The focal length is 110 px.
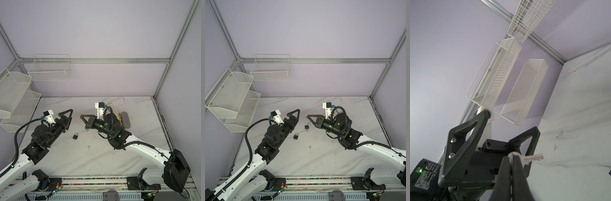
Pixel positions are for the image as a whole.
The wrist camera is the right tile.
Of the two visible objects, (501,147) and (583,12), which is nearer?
(501,147)

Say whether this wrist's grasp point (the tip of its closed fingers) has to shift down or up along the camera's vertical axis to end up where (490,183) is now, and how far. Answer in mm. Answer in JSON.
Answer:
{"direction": "down", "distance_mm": 60}

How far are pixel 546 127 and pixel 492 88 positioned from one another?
0.338 m

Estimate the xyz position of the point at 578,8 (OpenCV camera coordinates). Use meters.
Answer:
(0.272, -0.347, 0.446)

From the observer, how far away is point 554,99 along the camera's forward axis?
0.640 meters

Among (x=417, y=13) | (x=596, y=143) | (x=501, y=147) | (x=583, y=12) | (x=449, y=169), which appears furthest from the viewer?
(x=417, y=13)

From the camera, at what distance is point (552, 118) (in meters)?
0.587

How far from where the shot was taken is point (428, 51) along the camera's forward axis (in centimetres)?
53.9

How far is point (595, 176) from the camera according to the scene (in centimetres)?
31.9

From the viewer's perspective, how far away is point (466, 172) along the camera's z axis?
146 millimetres

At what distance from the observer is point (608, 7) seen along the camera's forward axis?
0.395m

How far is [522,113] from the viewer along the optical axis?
20.72 inches

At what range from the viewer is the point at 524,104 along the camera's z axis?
0.516 m

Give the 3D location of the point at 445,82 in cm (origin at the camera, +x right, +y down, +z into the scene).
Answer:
(-32.2, -8.3, 56.0)

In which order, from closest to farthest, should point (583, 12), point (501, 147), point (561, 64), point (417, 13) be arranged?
1. point (501, 147)
2. point (583, 12)
3. point (417, 13)
4. point (561, 64)

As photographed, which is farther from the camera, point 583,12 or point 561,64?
point 561,64

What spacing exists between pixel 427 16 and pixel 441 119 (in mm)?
477

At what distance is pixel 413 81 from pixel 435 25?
10.91 inches

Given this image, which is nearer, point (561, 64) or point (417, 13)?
point (417, 13)

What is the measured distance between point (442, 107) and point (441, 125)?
8.2 cm

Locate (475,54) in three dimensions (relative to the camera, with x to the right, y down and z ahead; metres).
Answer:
(-0.187, -0.230, 0.594)

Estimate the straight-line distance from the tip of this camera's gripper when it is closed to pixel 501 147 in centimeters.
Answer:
12.3

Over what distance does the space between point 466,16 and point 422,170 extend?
25.93 inches

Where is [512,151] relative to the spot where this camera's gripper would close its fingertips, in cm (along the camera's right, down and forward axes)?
(0.5, 4.2, 12.2)

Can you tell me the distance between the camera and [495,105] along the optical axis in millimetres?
626

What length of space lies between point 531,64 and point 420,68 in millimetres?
555

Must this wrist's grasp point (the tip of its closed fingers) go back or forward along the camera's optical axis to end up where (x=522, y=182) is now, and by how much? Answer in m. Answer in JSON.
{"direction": "back", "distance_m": 0.029}
